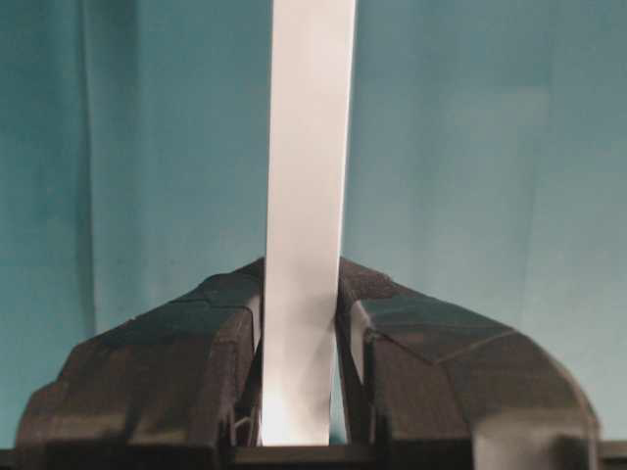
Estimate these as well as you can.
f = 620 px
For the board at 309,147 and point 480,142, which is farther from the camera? I think point 480,142.
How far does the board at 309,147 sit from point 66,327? About 42.2 cm apart.
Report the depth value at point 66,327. Maybe 48.5 cm.
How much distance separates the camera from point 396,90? 44.9 cm, roughly.
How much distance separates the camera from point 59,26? 43.7 cm or so.
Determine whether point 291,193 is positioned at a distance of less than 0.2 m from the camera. Yes
